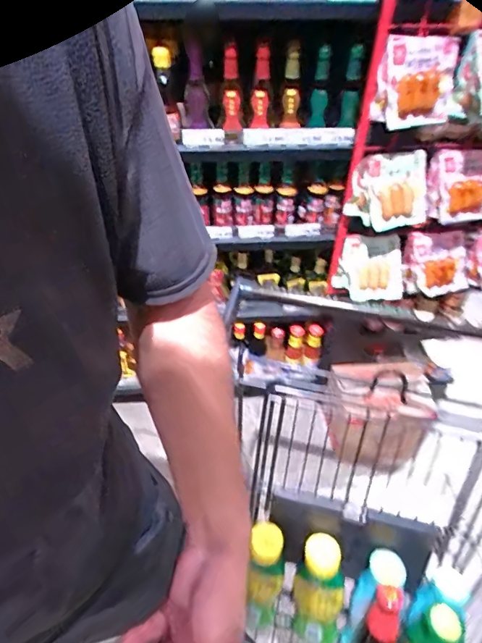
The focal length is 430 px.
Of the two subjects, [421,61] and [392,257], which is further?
[392,257]

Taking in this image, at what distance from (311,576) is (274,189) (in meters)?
0.84

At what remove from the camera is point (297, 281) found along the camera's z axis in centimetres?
129.0

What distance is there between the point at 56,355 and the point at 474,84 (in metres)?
0.79

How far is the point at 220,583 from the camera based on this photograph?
0.35 metres

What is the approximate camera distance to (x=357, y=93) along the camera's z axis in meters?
0.91

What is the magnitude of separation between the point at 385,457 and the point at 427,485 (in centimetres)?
6.9

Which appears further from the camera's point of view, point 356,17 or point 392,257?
point 392,257

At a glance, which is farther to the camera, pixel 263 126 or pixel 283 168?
pixel 283 168

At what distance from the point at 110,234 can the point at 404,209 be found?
76.9 centimetres

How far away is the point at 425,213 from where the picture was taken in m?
0.98

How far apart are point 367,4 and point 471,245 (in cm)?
63.2

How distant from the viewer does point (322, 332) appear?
55.37 inches

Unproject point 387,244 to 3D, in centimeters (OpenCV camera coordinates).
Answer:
(33.8, -17.8, 99.9)

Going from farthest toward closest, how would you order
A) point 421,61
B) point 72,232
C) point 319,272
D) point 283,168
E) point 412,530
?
1. point 319,272
2. point 283,168
3. point 421,61
4. point 412,530
5. point 72,232

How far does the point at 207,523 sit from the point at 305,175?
916 mm

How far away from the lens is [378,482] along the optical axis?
2.163ft

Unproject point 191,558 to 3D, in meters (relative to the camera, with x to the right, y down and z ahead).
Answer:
(-0.044, 0.211, 0.385)

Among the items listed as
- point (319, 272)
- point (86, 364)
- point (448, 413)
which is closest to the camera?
point (86, 364)

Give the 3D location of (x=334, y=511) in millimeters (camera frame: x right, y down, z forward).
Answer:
(147, 298, 680)

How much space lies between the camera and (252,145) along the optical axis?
959mm

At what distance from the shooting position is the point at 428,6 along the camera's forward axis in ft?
2.14

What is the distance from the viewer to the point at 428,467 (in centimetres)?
62.9
